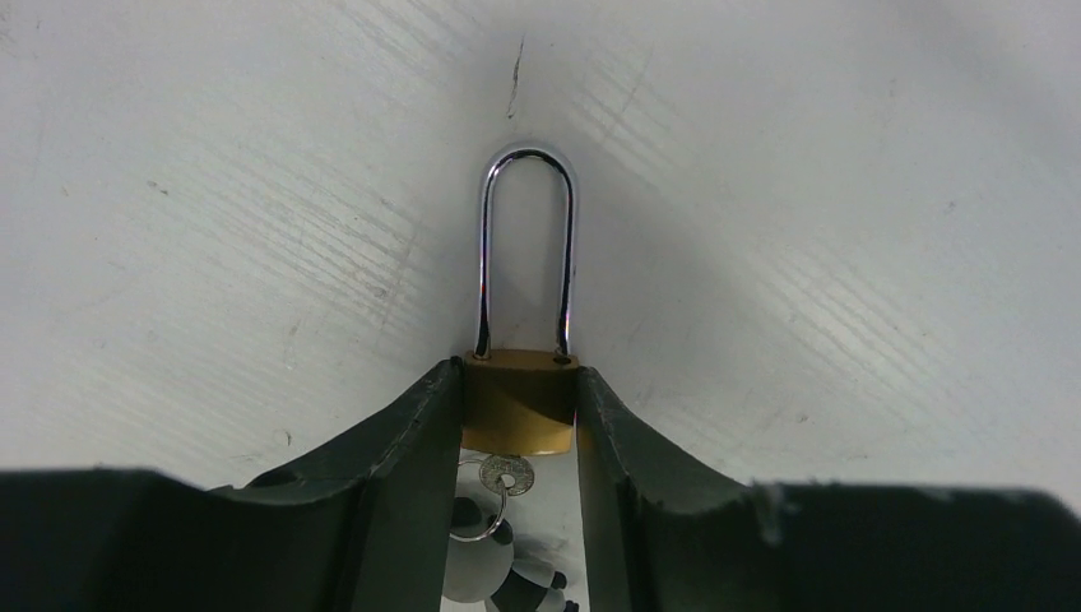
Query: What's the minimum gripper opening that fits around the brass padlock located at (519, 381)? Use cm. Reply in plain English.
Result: The estimated width of the brass padlock located at (519, 381) is 2.4 centimetres.
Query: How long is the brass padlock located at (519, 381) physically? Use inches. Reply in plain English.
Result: Measured end to end, the brass padlock located at (519, 381) is approximately 3.1 inches.
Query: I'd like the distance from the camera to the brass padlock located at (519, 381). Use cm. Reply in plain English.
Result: Along the camera's viewing axis, the brass padlock located at (519, 381) is 14.2 centimetres out.
